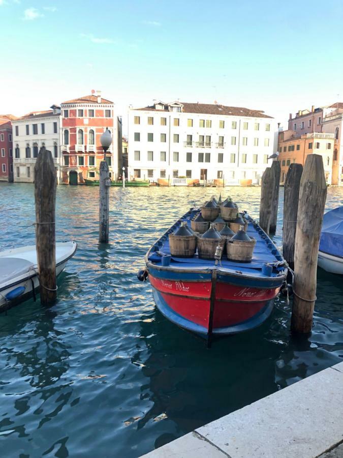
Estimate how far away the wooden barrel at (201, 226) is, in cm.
700.2
